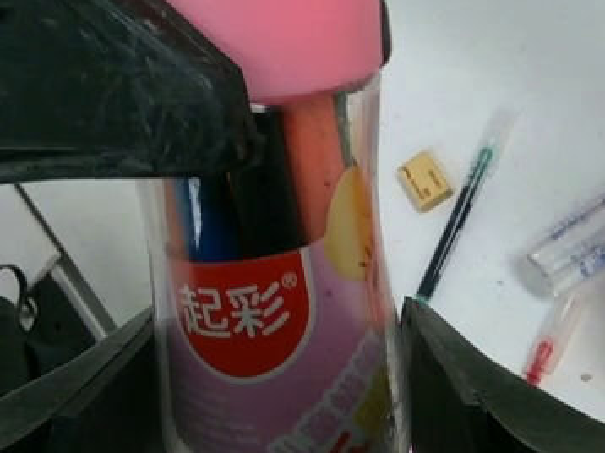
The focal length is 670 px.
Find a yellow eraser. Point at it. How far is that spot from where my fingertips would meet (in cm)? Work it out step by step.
Where the fingertips would meet: at (290, 317), depth ≈ 14.9 cm
Yellow eraser: at (421, 176), depth ≈ 41.9 cm
Ahead = object depth − fingertip depth = 41.9 − 14.9 = 27.0 cm
Right of the fingertips ≈ 7.2 cm
Down from the fingertips ≈ -5.3 cm
Total distance = √(ahead² + right² + down²) = √(27.0² + 7.2² + (-5.3)²) = 28.4 cm
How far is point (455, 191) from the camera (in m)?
0.42
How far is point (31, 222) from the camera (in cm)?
58.3
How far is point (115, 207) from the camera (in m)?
0.55
